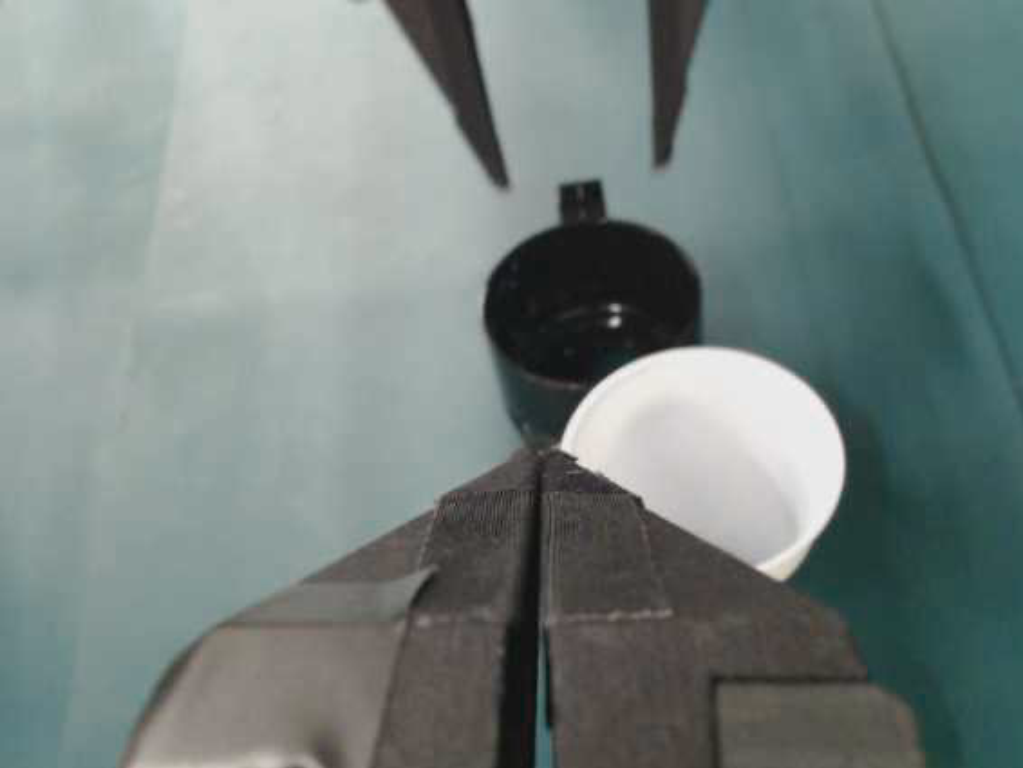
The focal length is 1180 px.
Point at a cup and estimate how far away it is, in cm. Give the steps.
Position in the image: (729, 447)
Edges: (607, 378), (836, 505)
Span in pixels = sqrt((836 - 607)**2 + (505 - 378)**2) = 262 px
Actual span ~ 7.9 cm
Distance from the camera = focal length * actual span / span in pixels = 1180 * 7.9 / 262 = 35.6 cm
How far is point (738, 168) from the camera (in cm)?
49.5
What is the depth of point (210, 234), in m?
0.512
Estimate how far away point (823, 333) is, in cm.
44.1
